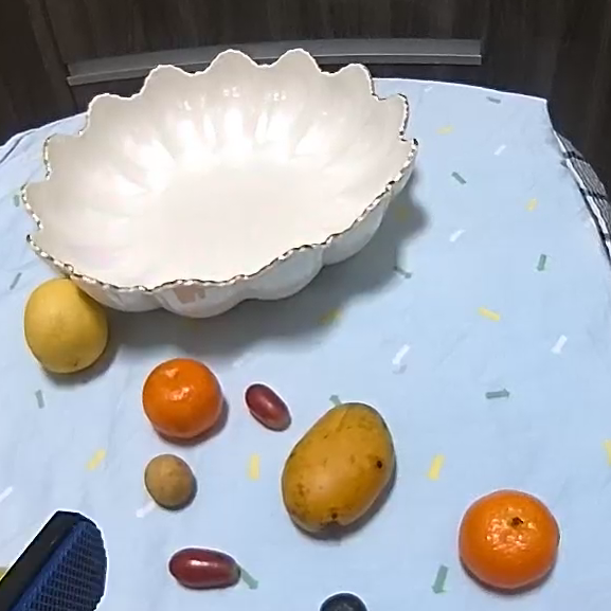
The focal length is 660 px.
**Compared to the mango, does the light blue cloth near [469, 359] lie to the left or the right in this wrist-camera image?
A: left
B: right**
B: right

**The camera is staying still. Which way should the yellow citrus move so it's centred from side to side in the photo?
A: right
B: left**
A: right

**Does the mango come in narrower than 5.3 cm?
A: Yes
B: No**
B: No

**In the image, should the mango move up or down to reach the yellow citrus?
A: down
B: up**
B: up

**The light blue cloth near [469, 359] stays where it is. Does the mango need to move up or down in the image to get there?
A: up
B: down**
A: up

